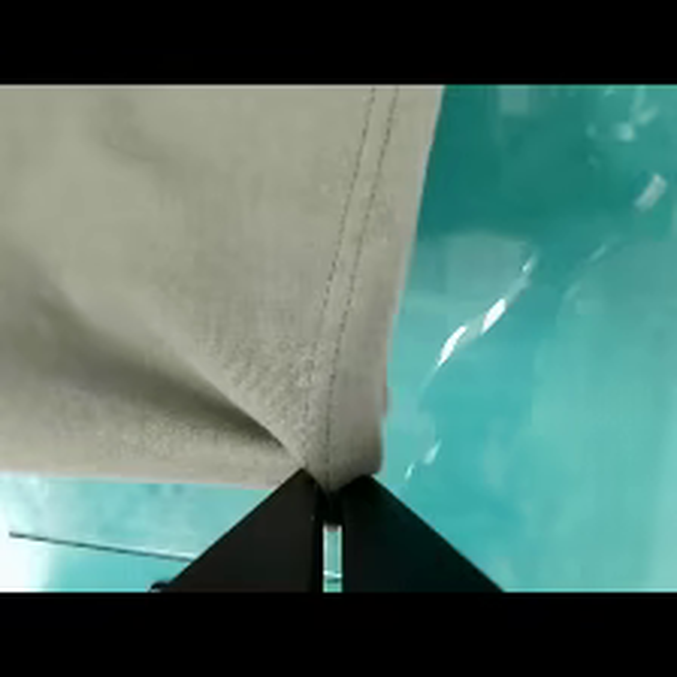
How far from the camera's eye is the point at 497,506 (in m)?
0.306

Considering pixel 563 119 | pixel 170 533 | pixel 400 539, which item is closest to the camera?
pixel 400 539

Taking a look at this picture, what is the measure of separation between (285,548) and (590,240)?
177mm

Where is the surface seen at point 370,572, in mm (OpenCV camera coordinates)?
(13, 33, 115)

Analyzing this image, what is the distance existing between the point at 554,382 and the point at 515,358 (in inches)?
0.71

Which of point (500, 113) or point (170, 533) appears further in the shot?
point (170, 533)

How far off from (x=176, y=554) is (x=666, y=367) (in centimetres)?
24.7

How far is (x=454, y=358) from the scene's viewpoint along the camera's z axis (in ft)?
0.899

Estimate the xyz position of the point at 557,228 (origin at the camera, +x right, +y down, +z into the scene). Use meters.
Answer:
(0.091, -0.051, 0.240)

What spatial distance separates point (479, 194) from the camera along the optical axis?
0.241m

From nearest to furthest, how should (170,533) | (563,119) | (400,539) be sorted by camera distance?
(400,539) < (563,119) < (170,533)

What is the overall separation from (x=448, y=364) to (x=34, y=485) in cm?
22.9

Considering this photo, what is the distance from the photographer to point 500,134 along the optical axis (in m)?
0.230

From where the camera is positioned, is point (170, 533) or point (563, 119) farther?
point (170, 533)

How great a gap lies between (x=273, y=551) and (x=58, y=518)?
29.5 cm

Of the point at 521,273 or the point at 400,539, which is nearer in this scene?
the point at 400,539

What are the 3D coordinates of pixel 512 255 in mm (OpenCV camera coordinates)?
(78, -43, 248)

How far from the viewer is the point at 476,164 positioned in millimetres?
236

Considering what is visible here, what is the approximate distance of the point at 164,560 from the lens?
0.371 meters

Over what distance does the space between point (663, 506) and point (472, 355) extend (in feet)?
0.334

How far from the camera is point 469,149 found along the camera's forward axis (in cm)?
23.4

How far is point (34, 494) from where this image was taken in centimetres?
37.4

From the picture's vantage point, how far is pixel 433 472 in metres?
0.306
